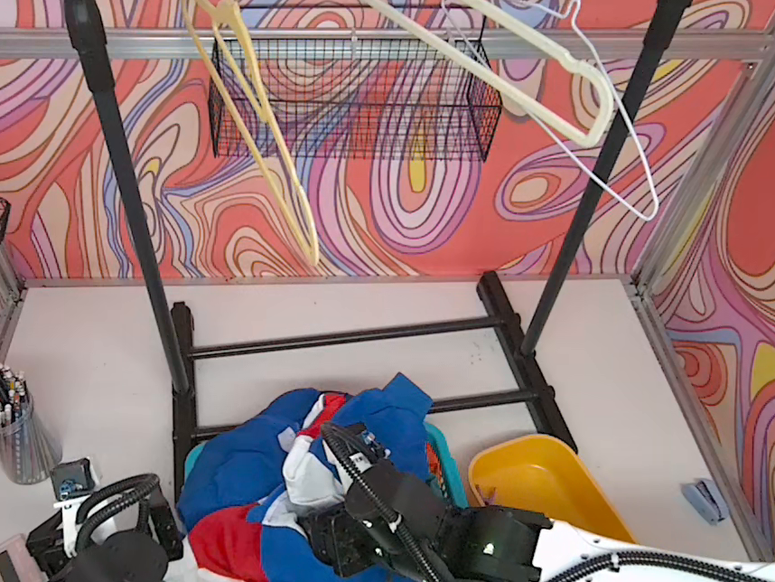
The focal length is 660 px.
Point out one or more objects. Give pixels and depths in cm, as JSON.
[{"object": "metal hanger of teal jacket", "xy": [498, 85], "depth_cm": 64.6}]
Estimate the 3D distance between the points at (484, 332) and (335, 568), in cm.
60.1
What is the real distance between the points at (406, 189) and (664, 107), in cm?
40.2
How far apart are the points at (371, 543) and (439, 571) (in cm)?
6.1
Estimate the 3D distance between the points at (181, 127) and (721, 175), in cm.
85.4
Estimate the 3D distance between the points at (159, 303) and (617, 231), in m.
0.830
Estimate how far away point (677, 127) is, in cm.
102.3
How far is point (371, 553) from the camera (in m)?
0.647
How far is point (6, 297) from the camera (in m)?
1.251
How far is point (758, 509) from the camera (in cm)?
97.6
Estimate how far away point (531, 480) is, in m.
0.973
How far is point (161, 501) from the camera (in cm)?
67.2
